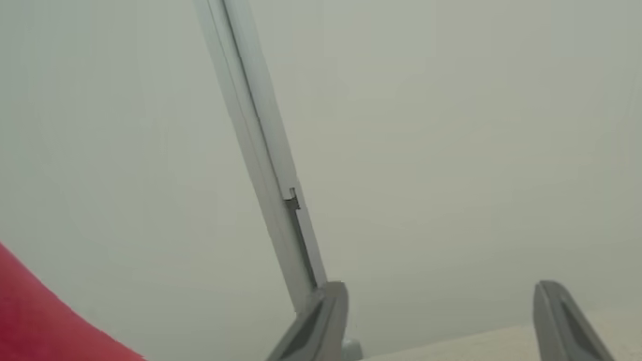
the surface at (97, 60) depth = 738 millimetres
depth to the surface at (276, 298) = 746 millimetres
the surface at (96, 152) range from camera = 755 millimetres
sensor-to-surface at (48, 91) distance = 752 millimetres
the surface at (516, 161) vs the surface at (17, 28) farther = The surface at (17, 28)
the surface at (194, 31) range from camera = 716 millimetres
